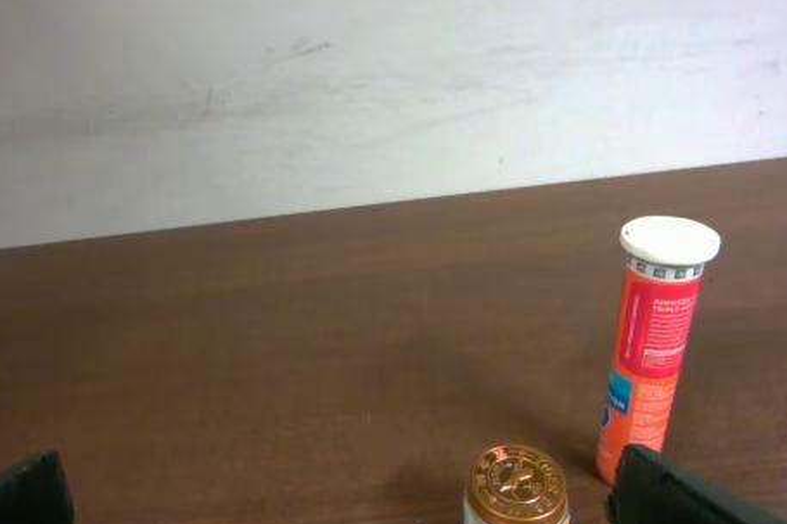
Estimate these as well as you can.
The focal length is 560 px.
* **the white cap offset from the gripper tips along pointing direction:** 13 centimetres
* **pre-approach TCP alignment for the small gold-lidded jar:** Right by 7 centimetres, then down by 10 centimetres
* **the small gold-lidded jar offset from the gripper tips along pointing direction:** 9 centimetres
